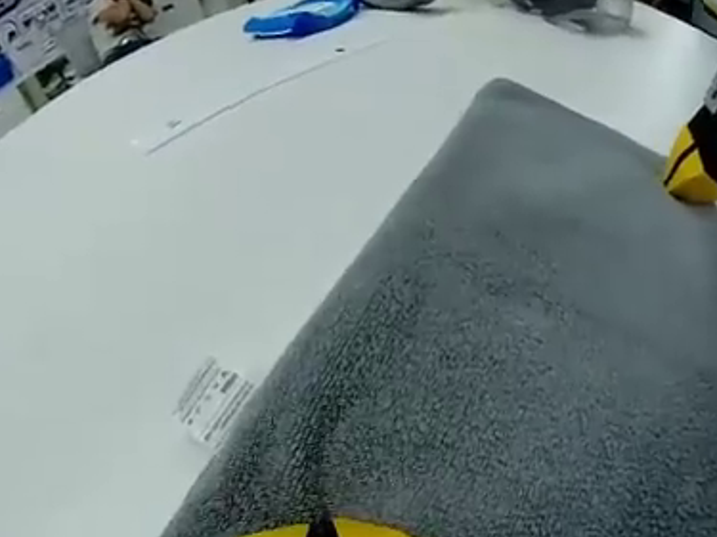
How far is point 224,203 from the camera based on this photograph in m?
0.235

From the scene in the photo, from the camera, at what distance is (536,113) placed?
0.244m

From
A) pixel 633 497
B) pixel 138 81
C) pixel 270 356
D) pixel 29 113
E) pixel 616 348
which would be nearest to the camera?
pixel 633 497

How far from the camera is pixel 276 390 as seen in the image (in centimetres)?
12.8

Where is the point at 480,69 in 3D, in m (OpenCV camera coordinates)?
(0.119, -0.198, 0.351)

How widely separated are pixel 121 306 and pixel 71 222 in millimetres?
132

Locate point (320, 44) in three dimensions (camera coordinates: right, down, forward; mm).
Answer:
(-42, -280, 447)

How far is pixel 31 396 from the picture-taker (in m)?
0.156

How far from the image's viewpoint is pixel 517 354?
13.2 cm

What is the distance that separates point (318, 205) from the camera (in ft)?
0.725

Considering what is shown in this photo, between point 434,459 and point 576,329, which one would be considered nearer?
point 434,459

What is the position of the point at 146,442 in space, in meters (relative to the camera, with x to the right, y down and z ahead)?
(-0.086, 0.068, 0.137)

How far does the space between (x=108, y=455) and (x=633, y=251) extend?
0.255 m

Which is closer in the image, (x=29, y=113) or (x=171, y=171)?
(x=171, y=171)

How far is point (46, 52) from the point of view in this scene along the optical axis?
5.704 feet

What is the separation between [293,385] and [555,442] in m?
0.089

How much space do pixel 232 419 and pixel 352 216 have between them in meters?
0.122

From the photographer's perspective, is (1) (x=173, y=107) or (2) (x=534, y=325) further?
(1) (x=173, y=107)

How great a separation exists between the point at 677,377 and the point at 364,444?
126mm

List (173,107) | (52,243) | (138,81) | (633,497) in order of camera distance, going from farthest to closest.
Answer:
(138,81) → (173,107) → (52,243) → (633,497)

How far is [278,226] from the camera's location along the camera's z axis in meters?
0.213

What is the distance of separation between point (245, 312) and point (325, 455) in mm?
83

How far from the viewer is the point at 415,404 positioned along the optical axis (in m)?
0.124
